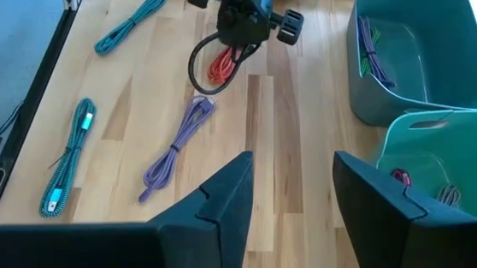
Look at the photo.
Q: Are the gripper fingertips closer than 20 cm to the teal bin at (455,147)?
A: nope
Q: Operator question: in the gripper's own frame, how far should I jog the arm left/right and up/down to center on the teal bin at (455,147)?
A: 27.4 cm right and 14.2 cm down
